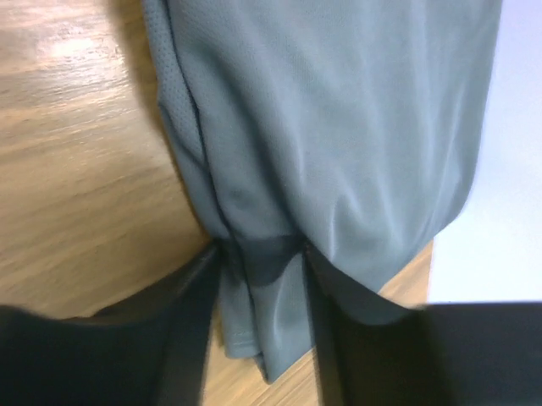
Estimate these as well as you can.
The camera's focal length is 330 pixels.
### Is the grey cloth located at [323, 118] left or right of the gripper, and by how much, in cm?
That's 2.9 cm right.

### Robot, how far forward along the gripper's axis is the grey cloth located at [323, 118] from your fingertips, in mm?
Approximately 47 mm.

